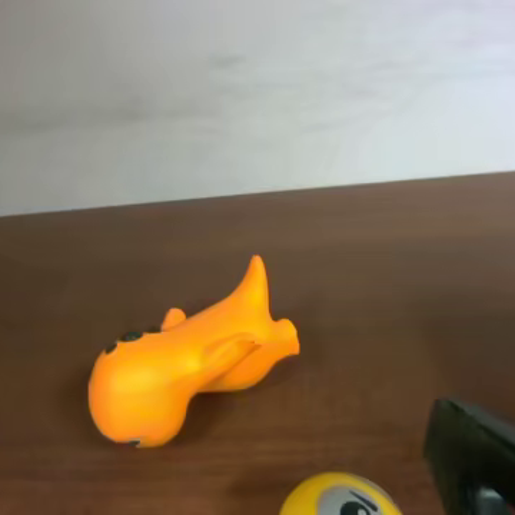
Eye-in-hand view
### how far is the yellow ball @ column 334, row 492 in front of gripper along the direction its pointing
Still 6.1 centimeters.

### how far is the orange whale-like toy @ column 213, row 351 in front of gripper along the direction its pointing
Still 15.8 centimeters.

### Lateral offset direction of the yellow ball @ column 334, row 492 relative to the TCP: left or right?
Hmm, right.

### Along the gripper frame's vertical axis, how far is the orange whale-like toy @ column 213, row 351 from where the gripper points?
Move 10.2 centimeters down.

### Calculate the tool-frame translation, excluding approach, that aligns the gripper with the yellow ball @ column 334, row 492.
Move the gripper 5.2 centimeters right and 10.2 centimeters down.

